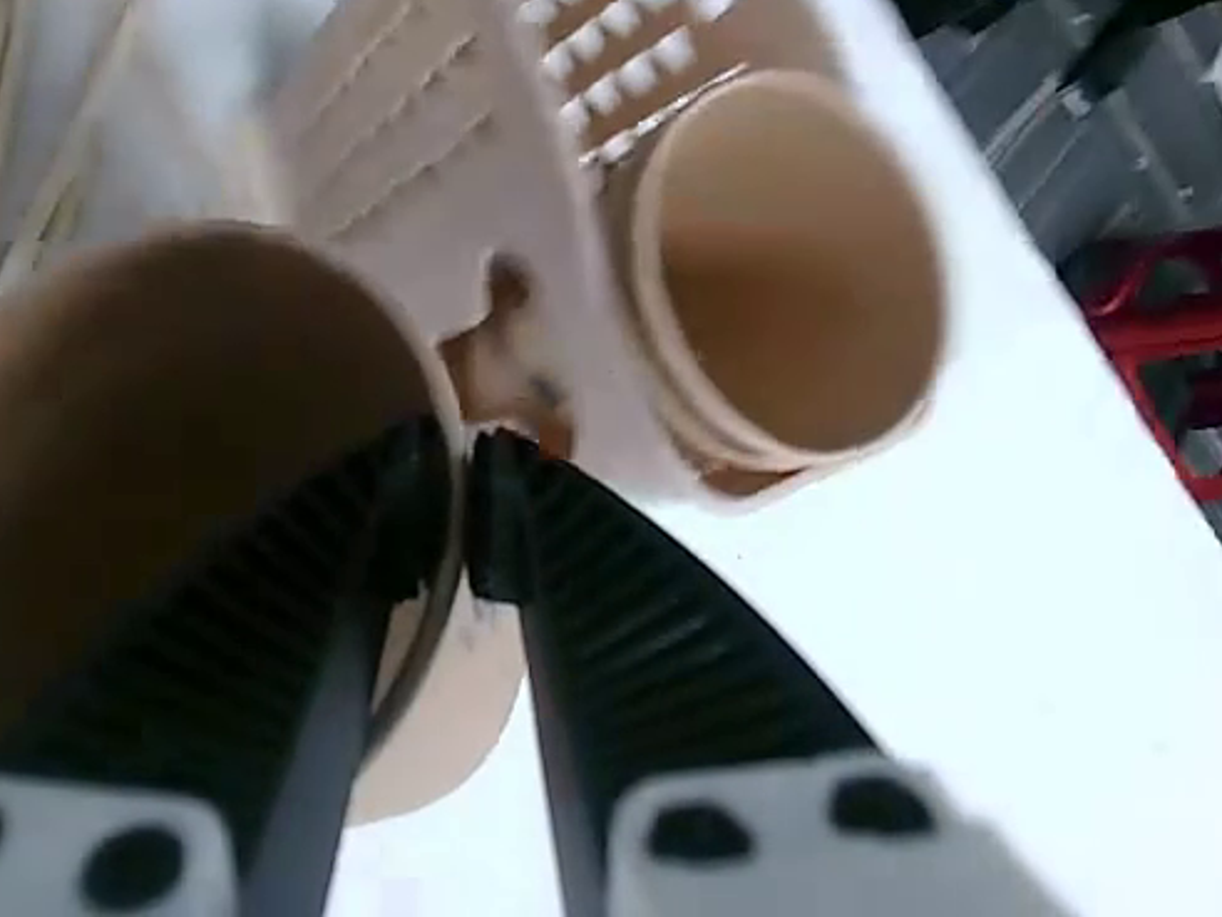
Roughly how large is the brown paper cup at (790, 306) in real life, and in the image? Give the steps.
Physical span ≈ 7.4 cm
Endpoints: (721, 88), (838, 457)
Span in the image = sqrt((838 - 721)^2 + (457 - 88)^2) = 387 px
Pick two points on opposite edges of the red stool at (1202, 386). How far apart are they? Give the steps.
Physical span ≈ 39.8 cm
Endpoints: (1180, 235), (1219, 498)
Span in the image = sqrt((1219 - 1180)^2 + (498 - 235)^2) = 266 px
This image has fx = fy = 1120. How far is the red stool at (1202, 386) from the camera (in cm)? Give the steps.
Distance from the camera = focal length * physical span / span in the image = 1120 * 39.8 / 266 = 167.6 cm
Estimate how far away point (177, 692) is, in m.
0.093
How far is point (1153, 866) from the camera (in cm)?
46.7
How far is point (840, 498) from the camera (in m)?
0.426
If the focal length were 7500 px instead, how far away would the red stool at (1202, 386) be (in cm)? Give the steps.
Distance from the camera = focal length * physical span / span in the image = 7500 * 39.8 / 266 = 1122.2 cm
